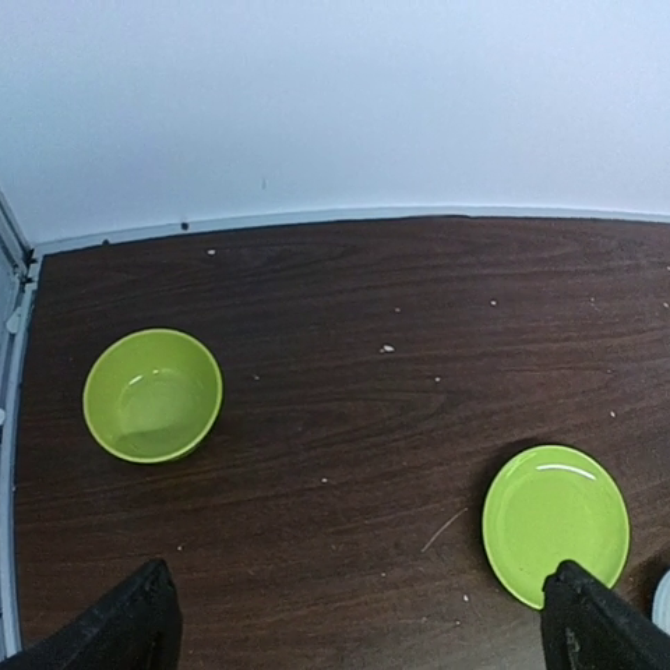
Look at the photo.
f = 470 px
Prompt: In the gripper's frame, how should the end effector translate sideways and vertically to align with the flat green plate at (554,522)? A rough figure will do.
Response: 17 cm to the right and 21 cm down

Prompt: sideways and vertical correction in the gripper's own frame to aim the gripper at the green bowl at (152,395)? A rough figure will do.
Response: 18 cm to the left and 10 cm down

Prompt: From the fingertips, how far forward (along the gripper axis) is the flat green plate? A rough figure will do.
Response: about 22 cm

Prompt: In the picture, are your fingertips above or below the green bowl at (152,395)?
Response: below

